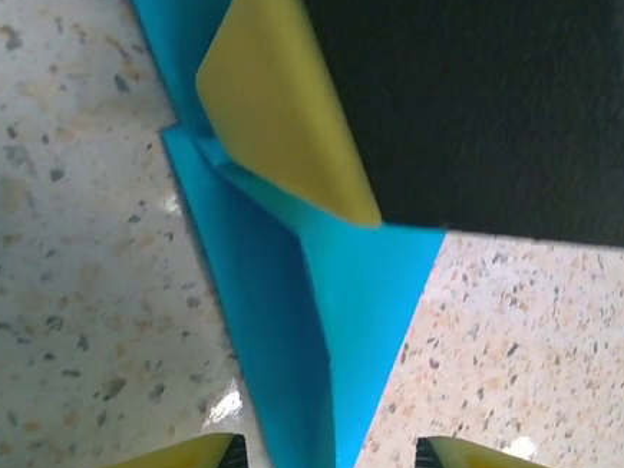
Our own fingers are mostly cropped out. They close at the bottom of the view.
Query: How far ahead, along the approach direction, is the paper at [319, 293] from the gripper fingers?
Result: 0.036 m.
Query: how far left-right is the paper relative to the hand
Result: Left by 0.003 m.
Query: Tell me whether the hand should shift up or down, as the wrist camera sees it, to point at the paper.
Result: Up.
